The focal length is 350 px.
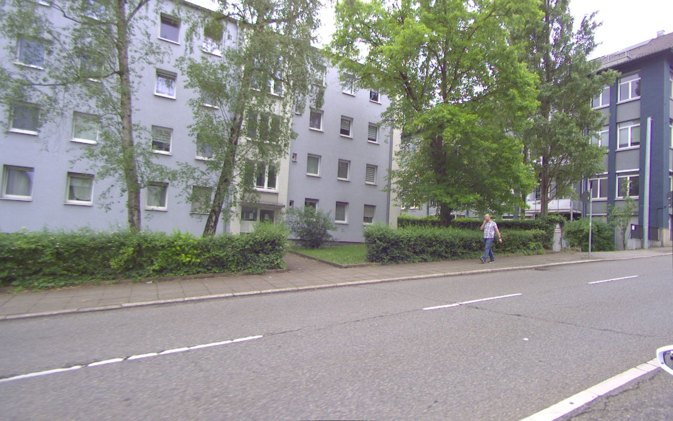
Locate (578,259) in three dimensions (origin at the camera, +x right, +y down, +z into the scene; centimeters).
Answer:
(1035, 194, 1493)

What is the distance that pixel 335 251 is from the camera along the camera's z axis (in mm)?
14527

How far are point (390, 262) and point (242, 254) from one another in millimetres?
5361

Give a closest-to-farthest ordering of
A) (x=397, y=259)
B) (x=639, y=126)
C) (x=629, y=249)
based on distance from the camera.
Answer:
1. (x=397, y=259)
2. (x=629, y=249)
3. (x=639, y=126)

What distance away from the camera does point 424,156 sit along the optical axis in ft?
55.0

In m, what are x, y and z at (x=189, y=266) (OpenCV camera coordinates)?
(-4.02, 1.37, 9.29)

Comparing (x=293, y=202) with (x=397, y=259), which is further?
(x=293, y=202)

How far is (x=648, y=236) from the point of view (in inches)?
961

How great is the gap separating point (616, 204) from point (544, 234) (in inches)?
441

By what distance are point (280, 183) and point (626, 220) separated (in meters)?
26.8

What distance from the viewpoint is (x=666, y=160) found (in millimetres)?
26374

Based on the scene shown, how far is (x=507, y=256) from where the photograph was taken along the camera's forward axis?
49.4 ft

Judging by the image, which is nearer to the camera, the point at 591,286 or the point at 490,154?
the point at 591,286

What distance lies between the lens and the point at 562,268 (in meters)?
12.1

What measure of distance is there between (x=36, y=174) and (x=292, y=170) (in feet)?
38.8

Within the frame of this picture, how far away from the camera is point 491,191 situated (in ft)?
51.2

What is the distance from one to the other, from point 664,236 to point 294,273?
29553mm

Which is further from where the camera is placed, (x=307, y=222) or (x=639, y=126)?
(x=639, y=126)

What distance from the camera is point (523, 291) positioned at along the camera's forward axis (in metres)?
7.73

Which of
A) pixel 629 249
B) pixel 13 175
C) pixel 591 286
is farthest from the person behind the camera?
pixel 629 249

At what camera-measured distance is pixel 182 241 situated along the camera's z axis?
9.09 meters

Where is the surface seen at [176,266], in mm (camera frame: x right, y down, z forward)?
(-4313, 1357, 9143)

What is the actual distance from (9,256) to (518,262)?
1511 cm
